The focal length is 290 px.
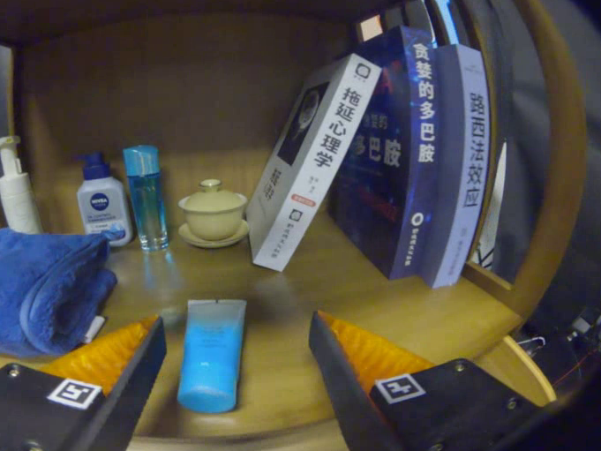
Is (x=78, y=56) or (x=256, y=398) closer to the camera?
(x=256, y=398)

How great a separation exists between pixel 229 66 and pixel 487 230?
39.1cm

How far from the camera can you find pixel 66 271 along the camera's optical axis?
0.156 m

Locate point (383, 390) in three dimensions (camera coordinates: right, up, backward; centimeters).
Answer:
(2.9, -5.9, -7.4)

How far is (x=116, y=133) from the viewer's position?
12.31 inches

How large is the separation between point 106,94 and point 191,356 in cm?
37.7

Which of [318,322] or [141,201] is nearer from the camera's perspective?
[318,322]

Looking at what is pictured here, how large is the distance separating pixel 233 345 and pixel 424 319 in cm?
15.7

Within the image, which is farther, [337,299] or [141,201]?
[141,201]

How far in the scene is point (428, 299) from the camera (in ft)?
0.796

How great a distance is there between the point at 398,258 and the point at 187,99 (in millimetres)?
339

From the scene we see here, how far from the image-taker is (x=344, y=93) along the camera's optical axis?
0.228 metres

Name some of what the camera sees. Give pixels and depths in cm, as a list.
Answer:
- pump bottle [17, 187]: 20.7 cm
- tube [214, 354]: 14.1 cm
- shelf [287, 359]: 17.6 cm
- lidded cup [214, 209]: 30.1 cm
- folded towel [20, 289]: 11.6 cm
- tall bottle [145, 196]: 28.7 cm

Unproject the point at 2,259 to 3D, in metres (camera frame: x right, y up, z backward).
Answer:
(-0.240, -0.038, -0.140)

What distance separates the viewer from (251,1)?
0.890ft

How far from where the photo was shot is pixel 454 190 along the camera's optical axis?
221mm

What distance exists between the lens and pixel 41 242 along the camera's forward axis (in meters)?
0.190

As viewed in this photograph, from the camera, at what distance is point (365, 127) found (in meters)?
0.289
